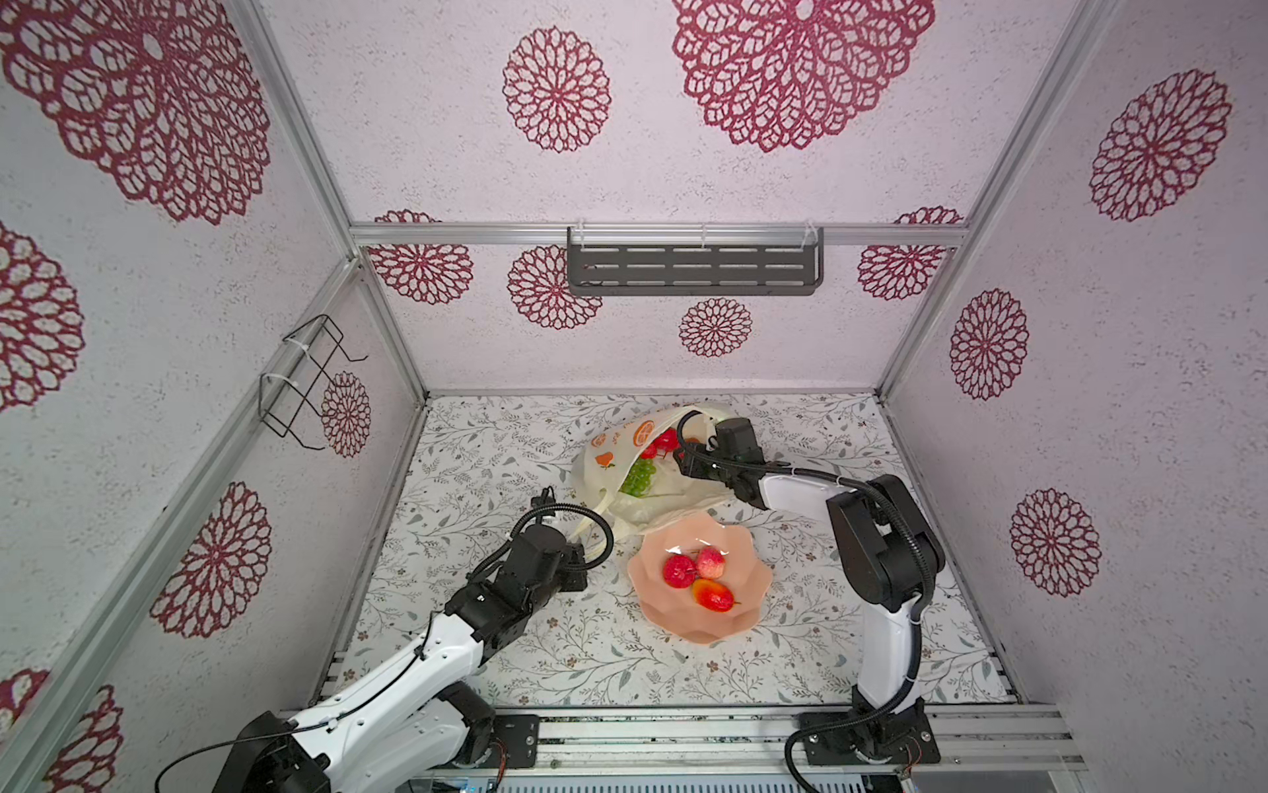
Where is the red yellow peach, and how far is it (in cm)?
(712, 563), 88.5 cm
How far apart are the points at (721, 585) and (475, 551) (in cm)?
47.7
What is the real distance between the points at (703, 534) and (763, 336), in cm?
51.5
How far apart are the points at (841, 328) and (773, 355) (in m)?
0.163
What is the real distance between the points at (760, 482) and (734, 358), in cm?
54.6
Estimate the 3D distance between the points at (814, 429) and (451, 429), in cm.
86.5
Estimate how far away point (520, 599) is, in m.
0.616
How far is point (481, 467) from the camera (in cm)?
109.5
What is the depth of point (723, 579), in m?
0.911
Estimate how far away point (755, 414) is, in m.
1.201
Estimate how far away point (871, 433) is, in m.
1.162
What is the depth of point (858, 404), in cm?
122.2
